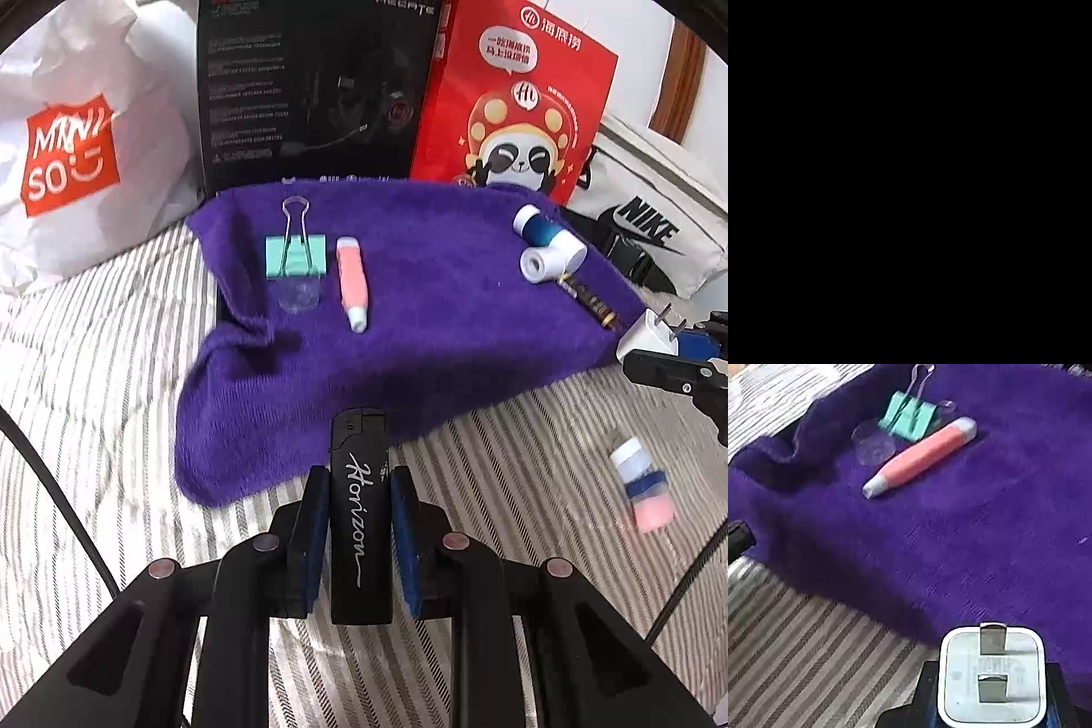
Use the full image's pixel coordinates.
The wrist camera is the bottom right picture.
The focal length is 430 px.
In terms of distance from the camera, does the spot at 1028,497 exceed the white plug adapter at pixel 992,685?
yes

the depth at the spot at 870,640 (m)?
0.196

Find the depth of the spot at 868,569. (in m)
0.180

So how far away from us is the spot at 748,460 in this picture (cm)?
24.9

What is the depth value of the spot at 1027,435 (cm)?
27.7

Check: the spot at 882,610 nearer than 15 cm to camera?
no

